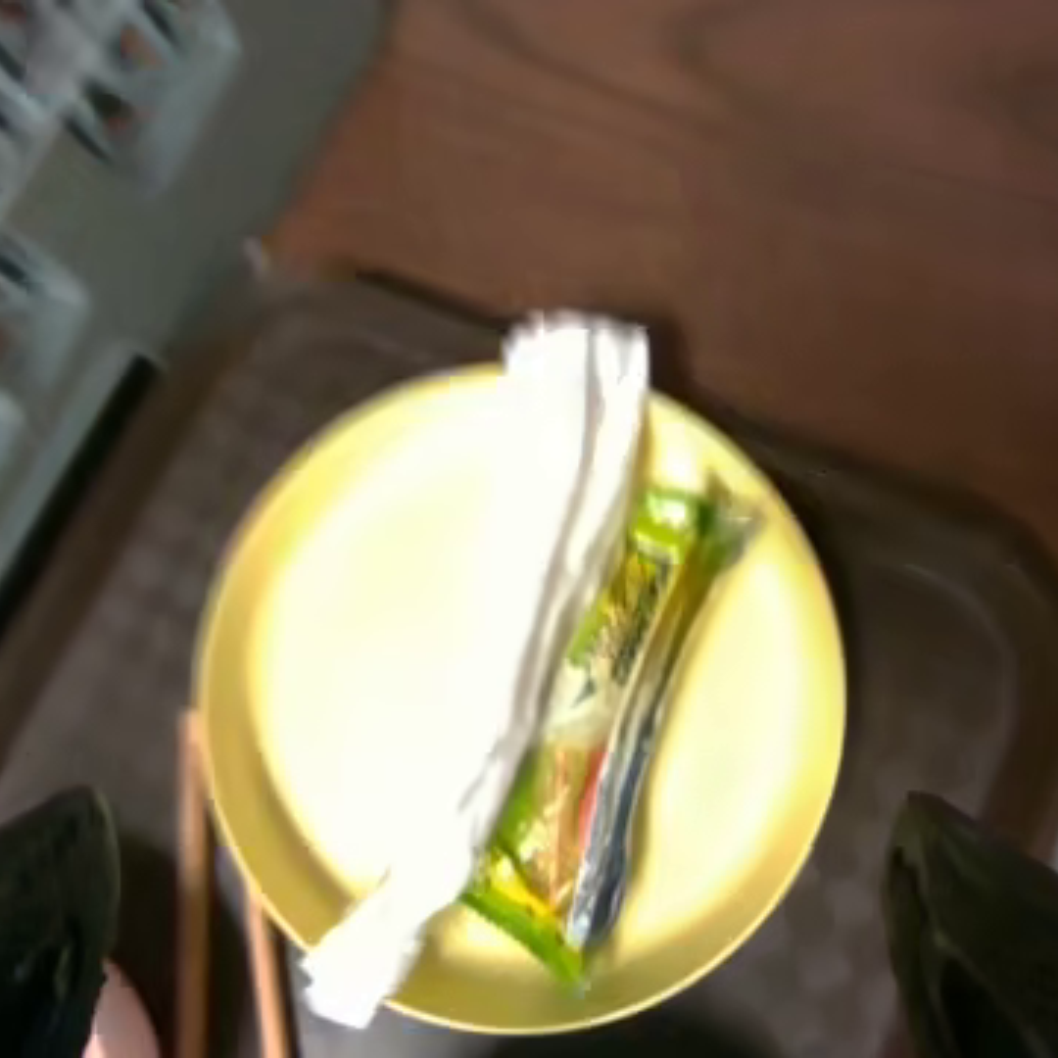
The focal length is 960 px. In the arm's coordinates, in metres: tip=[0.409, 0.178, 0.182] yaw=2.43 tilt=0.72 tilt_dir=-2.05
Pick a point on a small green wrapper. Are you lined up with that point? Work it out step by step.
Small green wrapper: pixel (612, 721)
Spot straight below the gripper: (620, 820)
Gap right in the image: about -0.002 m
Gap up in the image: about 0.026 m
Image right, in the arm's axes = (cos(yaw), sin(yaw)) = (cos(2.43), sin(2.43)) = (-0.757, 0.653)
Image up, in the arm's axes = (-sin(yaw), cos(yaw)) = (-0.653, -0.757)
Move = gap right * image right + gap up * image up = -0.002 * (-0.757, 0.653) + 0.026 * (-0.653, -0.757) = (-0.015, -0.021) m
Target = tip + move = (0.409, 0.178) + (-0.015, -0.021) = (0.394, 0.157) m
Distance to move = sqrt((-0.015)^2 + (-0.021)^2) = 0.026 m
Lined up (within 0.02 m)? 0.026 >= 0.02, so no
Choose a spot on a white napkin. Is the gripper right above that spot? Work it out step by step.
White napkin: pixel (542, 592)
Spot straight below the gripper: (620, 820)
Gap right in the image: about -0.017 m
Gap up in the image: about 0.059 m
Image right, in the arm's axes = (cos(yaw), sin(yaw)) = (cos(2.43), sin(2.43)) = (-0.757, 0.653)
Image up, in the arm's axes = (-sin(yaw), cos(yaw)) = (-0.653, -0.757)
Move = gap right * image right + gap up * image up = -0.017 * (-0.757, 0.653) + 0.059 * (-0.653, -0.757) = (-0.026, -0.056) m
Target = tip + move = (0.409, 0.178) + (-0.026, -0.056) = (0.383, 0.122) m
Distance to move = sqrt((-0.026)^2 + (-0.056)^2) = 0.062 m
Lined up (within 0.02 m)? 0.062 >= 0.02, so no
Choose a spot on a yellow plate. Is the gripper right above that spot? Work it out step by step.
Yellow plate: pixel (354, 677)
Spot straight below the gripper: (620, 820)
Gap right in the image: about -0.082 m
Gap up in the image: about 0.042 m
Image right, in the arm's axes = (cos(yaw), sin(yaw)) = (cos(2.43), sin(2.43)) = (-0.757, 0.653)
Image up, in the arm's axes = (-sin(yaw), cos(yaw)) = (-0.653, -0.757)
Move = gap right * image right + gap up * image up = -0.082 * (-0.757, 0.653) + 0.042 * (-0.653, -0.757) = (0.035, -0.085) m
Target = tip + move = (0.409, 0.178) + (0.035, -0.085) = (0.444, 0.093) m
Distance to move = sqrt(0.035^2 + (-0.085)^2) = 0.092 m
Lined up (within 0.02 m)? 0.092 >= 0.02, so no
